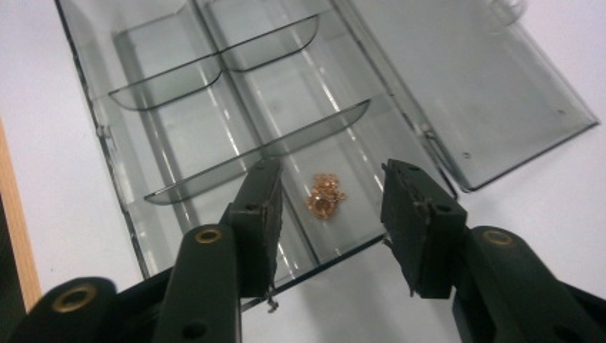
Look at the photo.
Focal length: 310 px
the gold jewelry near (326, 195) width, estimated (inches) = 0.6
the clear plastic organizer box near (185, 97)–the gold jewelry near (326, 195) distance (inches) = 3.9
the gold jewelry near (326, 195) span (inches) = 1.0
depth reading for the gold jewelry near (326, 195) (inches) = 6.6
